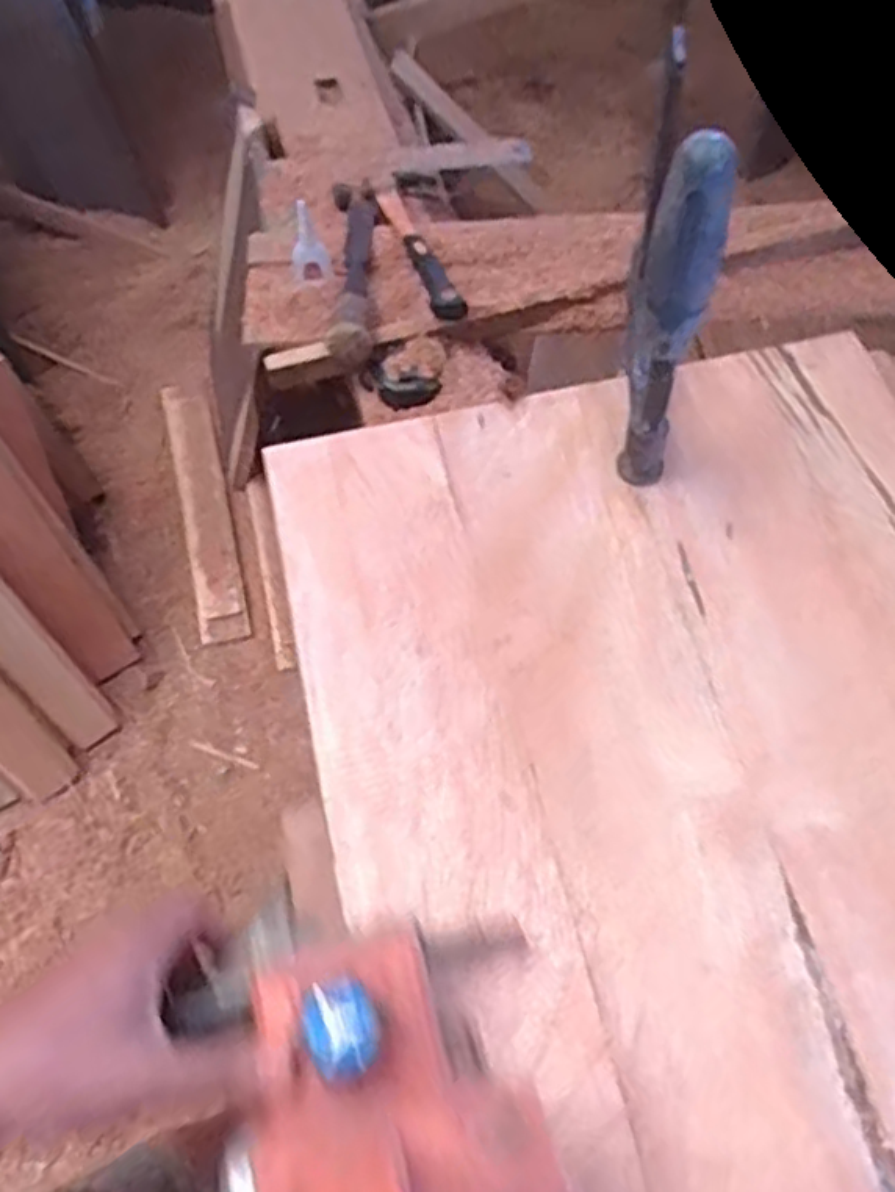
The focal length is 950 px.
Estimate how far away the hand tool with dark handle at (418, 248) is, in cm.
91.8
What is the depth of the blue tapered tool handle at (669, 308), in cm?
48.8
